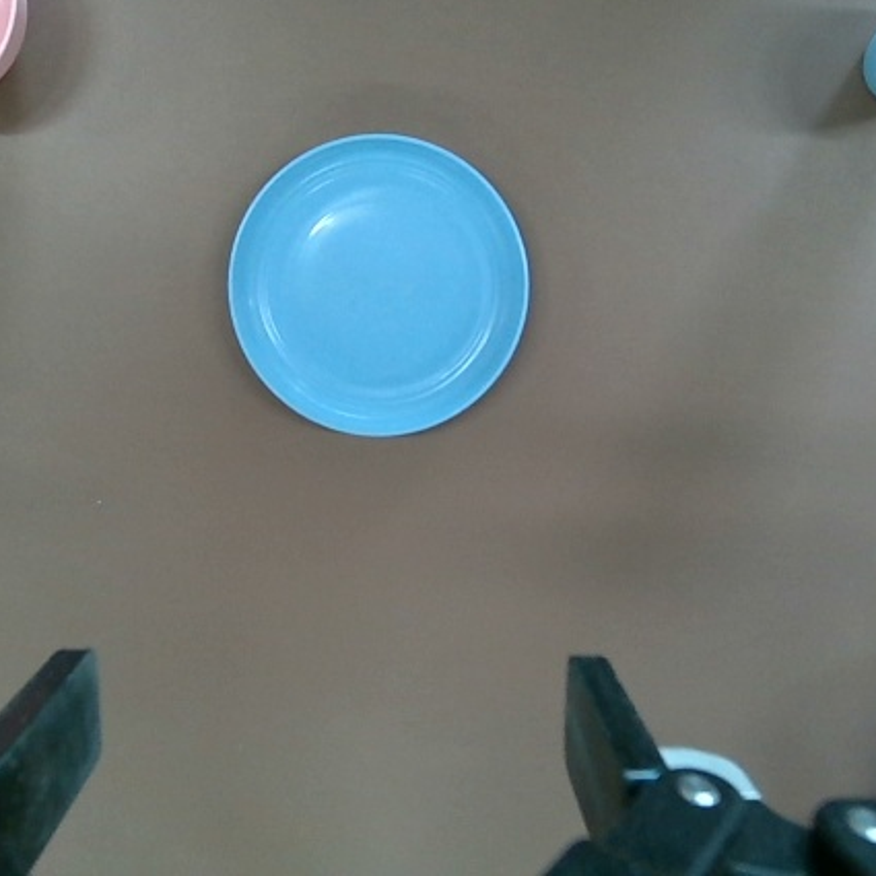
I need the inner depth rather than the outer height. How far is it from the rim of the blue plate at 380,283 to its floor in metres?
0.013

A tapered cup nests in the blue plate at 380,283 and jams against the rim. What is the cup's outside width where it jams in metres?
0.186

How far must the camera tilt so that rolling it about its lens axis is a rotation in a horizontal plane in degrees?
14

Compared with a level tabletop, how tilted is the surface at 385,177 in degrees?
12

